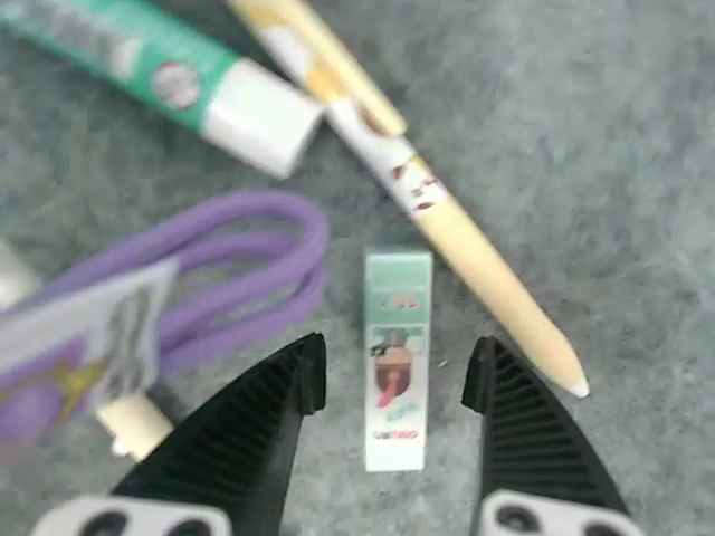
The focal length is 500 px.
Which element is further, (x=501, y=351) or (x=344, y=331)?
(x=344, y=331)

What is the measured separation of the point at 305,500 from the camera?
154 millimetres

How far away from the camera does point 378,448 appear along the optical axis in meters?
0.143

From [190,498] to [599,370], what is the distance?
115 millimetres

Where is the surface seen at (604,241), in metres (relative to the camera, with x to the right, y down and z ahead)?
(0.064, -0.007, 0.136)

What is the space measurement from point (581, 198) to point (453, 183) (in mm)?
34

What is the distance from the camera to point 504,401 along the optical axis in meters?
0.104

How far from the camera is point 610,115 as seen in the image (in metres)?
0.130

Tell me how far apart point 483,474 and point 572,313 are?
71 mm

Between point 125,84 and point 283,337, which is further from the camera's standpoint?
point 283,337

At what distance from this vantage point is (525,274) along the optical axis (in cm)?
13.8

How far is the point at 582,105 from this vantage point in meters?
0.129

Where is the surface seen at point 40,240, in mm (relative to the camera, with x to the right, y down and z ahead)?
(-88, -8, 135)

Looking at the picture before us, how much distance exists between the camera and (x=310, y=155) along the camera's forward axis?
13.1 cm

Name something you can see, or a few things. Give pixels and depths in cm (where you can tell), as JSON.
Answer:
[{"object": "green tube", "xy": [146, 61], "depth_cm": 10.8}, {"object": "printed tag", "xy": [95, 324]}, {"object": "small mint-green eraser", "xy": [399, 385], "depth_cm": 13.8}, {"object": "yellow pen", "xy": [447, 213], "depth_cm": 12.6}]

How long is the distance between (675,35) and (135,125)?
13.8 cm

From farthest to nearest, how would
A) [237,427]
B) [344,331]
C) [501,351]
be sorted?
[344,331] → [501,351] → [237,427]

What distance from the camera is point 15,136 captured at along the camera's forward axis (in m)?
0.129
